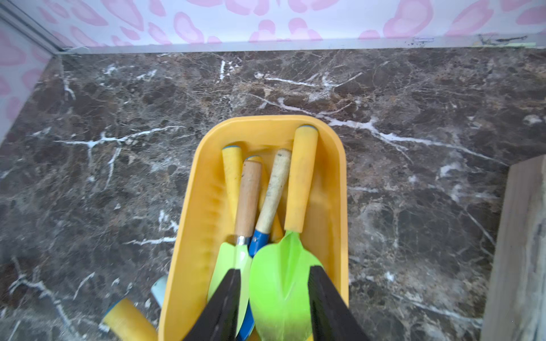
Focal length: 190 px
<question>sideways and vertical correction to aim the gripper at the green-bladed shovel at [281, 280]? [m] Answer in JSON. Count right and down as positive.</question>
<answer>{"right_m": 0.01, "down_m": 0.07}</answer>
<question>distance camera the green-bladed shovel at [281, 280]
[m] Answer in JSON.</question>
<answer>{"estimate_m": 0.17}</answer>
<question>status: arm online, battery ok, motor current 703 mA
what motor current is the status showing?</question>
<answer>the motor current is 703 mA.</answer>
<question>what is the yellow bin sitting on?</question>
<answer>the yellow bin is on a dark marbled surface with white veins.</answer>
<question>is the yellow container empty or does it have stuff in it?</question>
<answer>it has several handled tools in it.</answer>
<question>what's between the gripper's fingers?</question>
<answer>a bright green shovel blade</answer>
